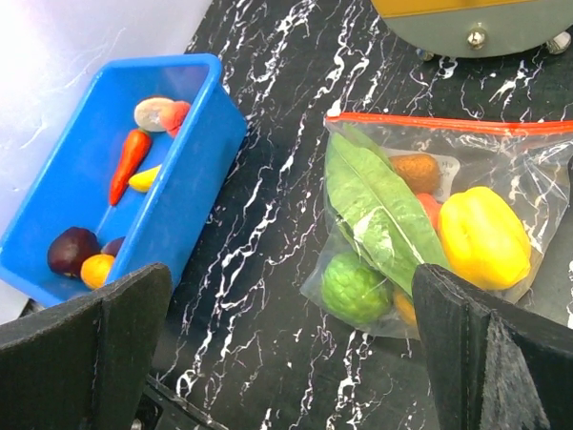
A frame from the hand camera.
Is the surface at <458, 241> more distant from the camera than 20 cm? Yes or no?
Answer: Yes.
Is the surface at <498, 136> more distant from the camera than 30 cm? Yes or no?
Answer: Yes.
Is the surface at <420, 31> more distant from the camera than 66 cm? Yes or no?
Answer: No.
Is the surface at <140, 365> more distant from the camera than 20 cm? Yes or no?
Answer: No.
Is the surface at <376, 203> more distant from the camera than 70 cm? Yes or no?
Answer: No.
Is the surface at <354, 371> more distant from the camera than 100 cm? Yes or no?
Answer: No.
